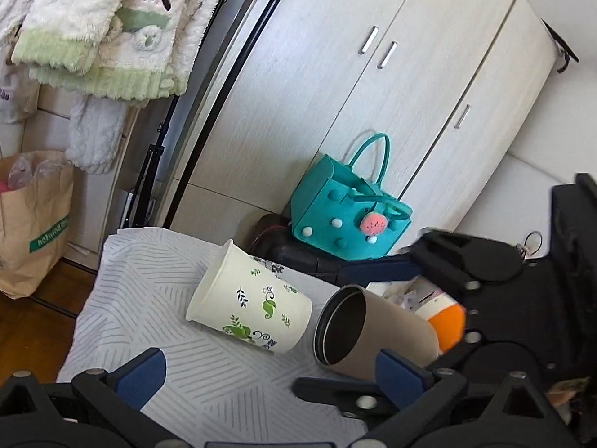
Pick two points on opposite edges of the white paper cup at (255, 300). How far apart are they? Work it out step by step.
True span ~ 5.5 cm
Edges: (233, 336), (273, 273)
Apparent span = sqrt((273 - 233)**2 + (336 - 273)**2) = 75 px
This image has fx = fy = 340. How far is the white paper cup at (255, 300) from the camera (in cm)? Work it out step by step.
Distance from the camera = focal length * true span / apparent span = 340 * 5.5 / 75 = 24.9 cm
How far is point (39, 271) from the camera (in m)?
0.76
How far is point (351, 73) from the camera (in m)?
0.79
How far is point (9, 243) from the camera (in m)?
0.63
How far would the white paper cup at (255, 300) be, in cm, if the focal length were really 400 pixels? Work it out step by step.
Distance from the camera = focal length * true span / apparent span = 400 * 5.5 / 75 = 29.3 cm
